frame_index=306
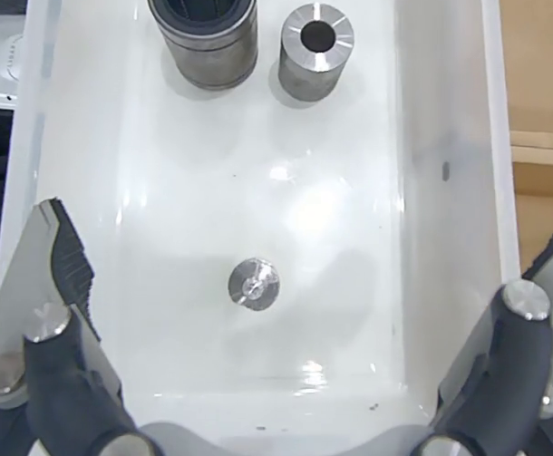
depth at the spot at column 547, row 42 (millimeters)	265
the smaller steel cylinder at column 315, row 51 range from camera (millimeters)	227
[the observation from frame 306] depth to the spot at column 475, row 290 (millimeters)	186
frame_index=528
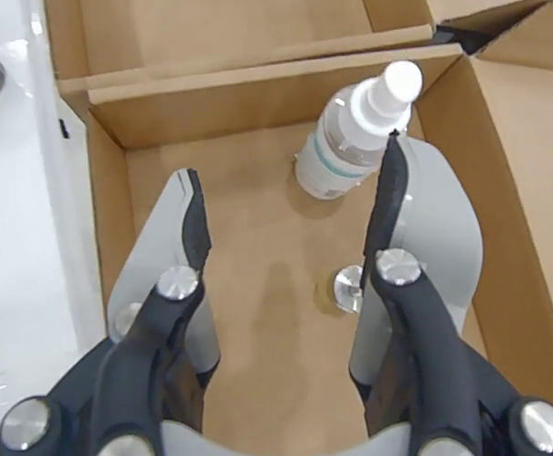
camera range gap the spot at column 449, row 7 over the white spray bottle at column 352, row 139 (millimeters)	61
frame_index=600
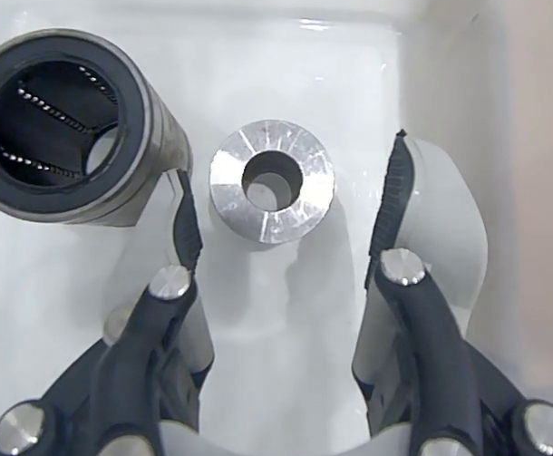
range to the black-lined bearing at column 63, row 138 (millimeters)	155
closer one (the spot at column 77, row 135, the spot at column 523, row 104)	spot at column 523, row 104
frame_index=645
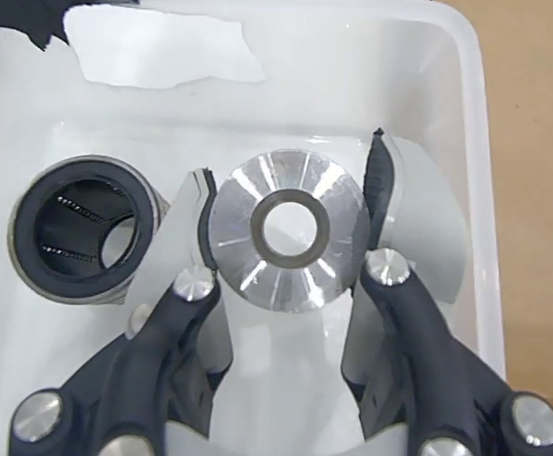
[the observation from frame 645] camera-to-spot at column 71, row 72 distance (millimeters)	191
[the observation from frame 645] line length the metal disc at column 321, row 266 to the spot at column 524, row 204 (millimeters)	173
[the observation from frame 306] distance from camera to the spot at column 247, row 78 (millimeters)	263
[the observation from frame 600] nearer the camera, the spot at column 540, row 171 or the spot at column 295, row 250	spot at column 540, row 171
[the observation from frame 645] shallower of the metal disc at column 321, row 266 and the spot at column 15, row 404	metal disc at column 321, row 266
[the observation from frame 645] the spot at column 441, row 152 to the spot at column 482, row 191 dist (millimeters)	27
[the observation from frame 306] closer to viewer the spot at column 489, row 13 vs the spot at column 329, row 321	spot at column 489, row 13
